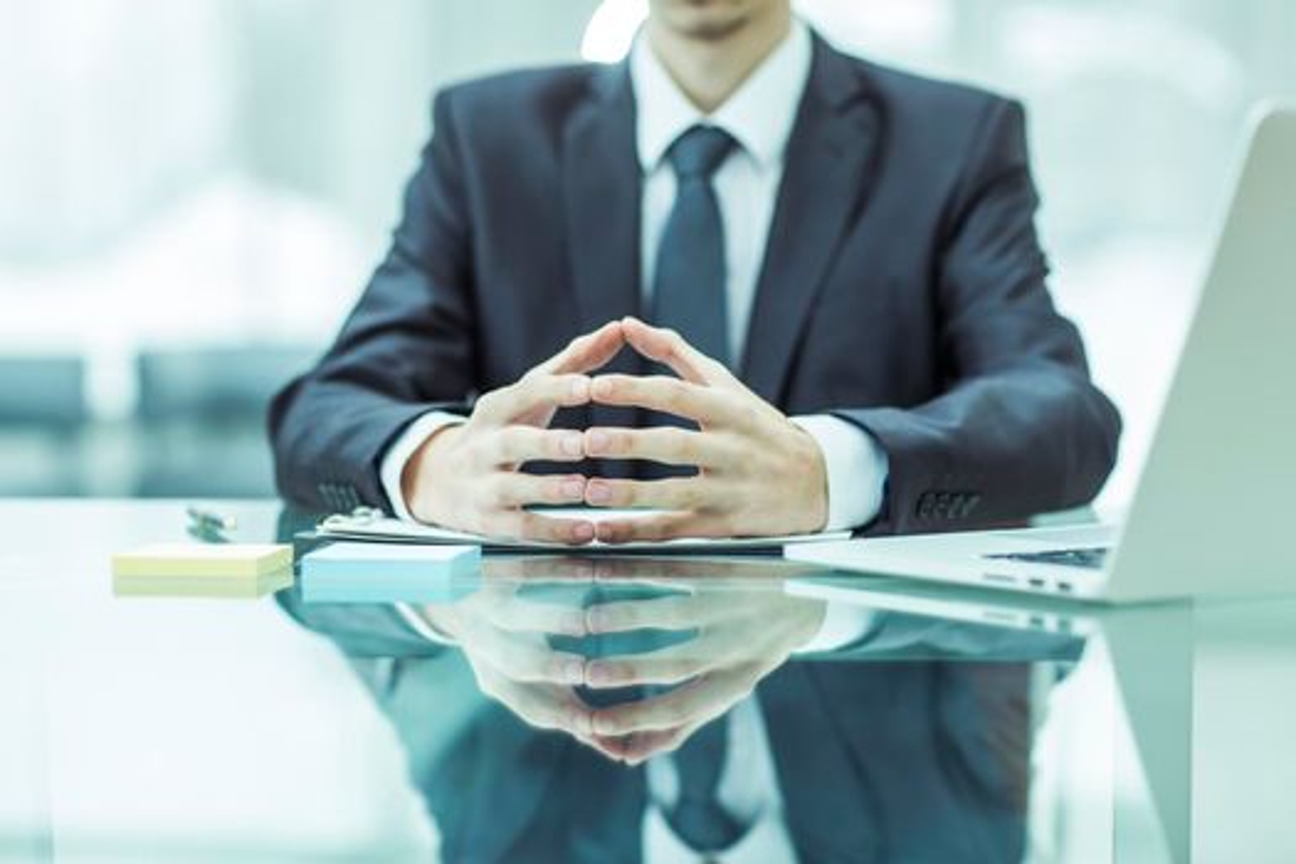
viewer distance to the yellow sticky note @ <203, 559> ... 4.8 feet.
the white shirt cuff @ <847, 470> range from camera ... 5.4 feet.
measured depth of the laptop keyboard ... 4.7 feet.
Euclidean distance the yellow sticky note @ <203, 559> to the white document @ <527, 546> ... 0.6 feet.
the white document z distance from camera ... 5.1 feet.
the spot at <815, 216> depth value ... 6.9 feet.
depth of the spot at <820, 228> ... 6.9 feet.
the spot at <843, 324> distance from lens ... 6.8 feet.
